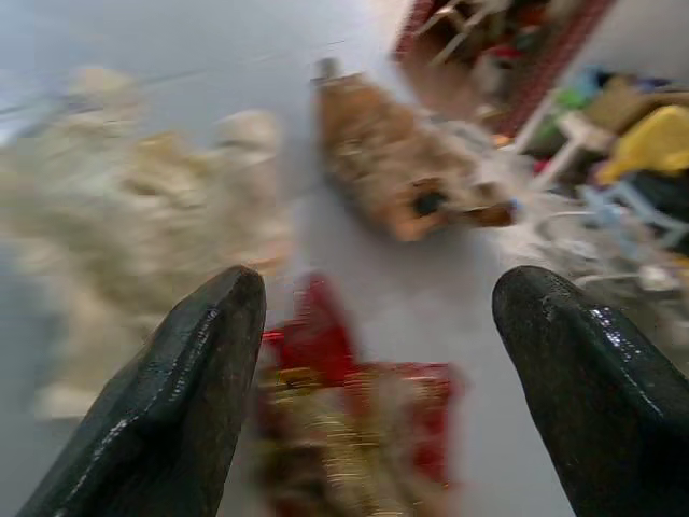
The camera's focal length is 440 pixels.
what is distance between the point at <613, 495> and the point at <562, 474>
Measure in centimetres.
1.2 centimetres
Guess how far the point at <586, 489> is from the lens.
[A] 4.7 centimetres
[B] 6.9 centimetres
B
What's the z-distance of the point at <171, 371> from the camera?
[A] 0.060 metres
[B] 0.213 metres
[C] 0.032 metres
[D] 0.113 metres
A
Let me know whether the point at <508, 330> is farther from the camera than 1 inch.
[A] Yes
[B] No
A
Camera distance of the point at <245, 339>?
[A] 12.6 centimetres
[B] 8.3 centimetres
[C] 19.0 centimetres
B
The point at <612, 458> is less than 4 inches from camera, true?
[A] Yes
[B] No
A
